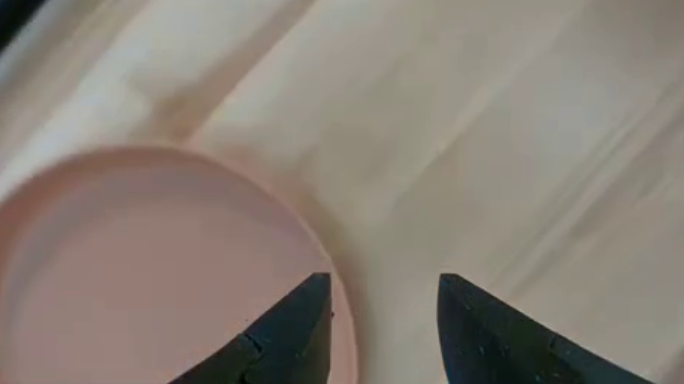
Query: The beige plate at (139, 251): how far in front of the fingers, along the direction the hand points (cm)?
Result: About 11.0 cm, forward only.
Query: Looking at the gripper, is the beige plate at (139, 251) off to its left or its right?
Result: I'm going with left.
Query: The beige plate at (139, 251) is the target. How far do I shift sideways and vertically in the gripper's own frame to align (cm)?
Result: Go 10.8 cm left and 4.0 cm down.
